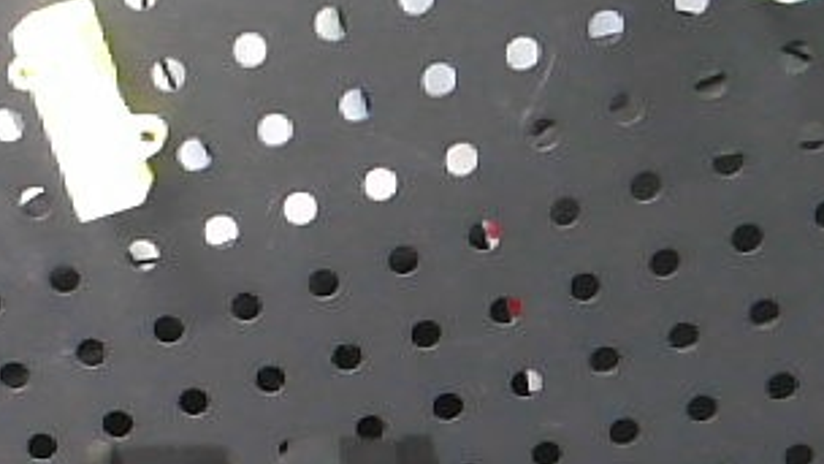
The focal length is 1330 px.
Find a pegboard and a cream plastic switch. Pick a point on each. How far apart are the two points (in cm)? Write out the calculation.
Pegboard: at (741, 291), depth ≈ 25.7 cm
Cream plastic switch: at (104, 142), depth ≈ 23.0 cm
Gap across the image ≈ 12.2 cm
Depth gap = 25.7 - 23.0 = 2.7 cm
Distance = sqrt(gap across the image^2 + depth gap^2) = sqrt(12.2^2 + 2.7^2) = 12.5 cm
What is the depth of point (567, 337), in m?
0.259
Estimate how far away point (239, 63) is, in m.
0.243
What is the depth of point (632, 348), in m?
0.260
